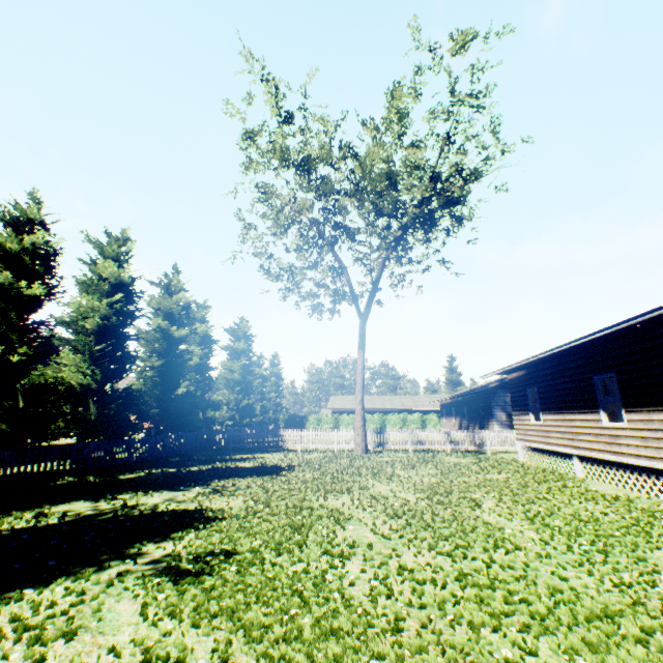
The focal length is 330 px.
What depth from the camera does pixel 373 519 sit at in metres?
7.20

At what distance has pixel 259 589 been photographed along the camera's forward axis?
163 inches

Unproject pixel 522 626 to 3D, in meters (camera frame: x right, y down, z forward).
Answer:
(1.99, 3.07, 3.46)

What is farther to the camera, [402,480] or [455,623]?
[402,480]

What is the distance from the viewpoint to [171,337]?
70.3ft

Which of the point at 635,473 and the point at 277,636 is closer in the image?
the point at 277,636

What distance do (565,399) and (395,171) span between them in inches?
537

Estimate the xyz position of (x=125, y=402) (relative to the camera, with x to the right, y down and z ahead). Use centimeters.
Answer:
(-1041, 359, 1678)

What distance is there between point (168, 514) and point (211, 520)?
55.4 inches

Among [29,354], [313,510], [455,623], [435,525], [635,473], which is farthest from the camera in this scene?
[29,354]

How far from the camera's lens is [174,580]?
14.4 feet

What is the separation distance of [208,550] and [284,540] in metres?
1.26

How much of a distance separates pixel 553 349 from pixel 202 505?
11624 mm

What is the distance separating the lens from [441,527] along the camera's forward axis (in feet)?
21.6

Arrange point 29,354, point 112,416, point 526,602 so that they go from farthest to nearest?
point 112,416, point 29,354, point 526,602

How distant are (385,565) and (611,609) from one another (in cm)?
269

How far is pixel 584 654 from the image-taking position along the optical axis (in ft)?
9.99

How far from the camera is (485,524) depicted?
21.9 ft

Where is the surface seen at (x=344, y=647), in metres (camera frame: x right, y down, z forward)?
(0.12, 2.96, 3.10)

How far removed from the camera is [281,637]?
3.33 meters

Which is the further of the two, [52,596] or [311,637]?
[52,596]

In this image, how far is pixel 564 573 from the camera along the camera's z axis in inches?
187

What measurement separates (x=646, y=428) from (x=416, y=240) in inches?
786
